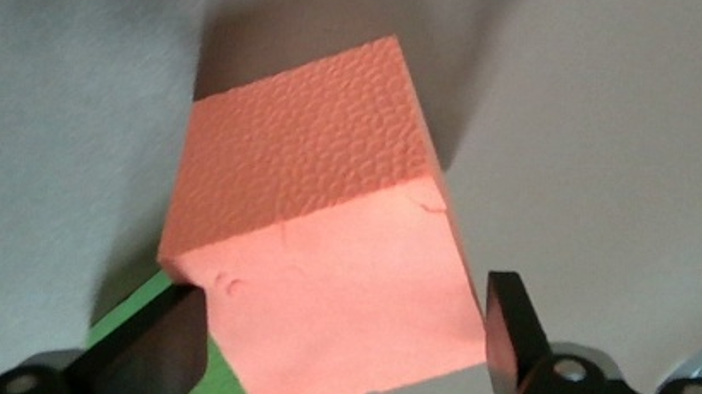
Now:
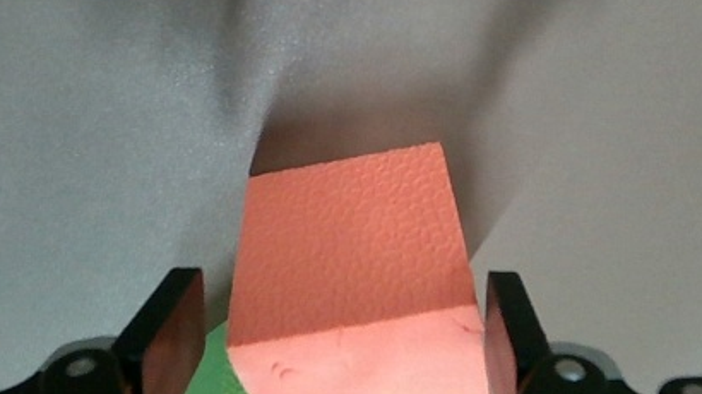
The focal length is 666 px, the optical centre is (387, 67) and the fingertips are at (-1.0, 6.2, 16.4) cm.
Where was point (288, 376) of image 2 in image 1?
[236, 288]
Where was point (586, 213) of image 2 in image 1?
[557, 122]
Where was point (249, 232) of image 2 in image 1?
[190, 150]
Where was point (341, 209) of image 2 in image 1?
[288, 113]
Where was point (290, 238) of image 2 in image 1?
[233, 148]
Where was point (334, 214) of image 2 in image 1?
[281, 119]
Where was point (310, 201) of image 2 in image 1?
[256, 111]
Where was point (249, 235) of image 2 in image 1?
[190, 153]
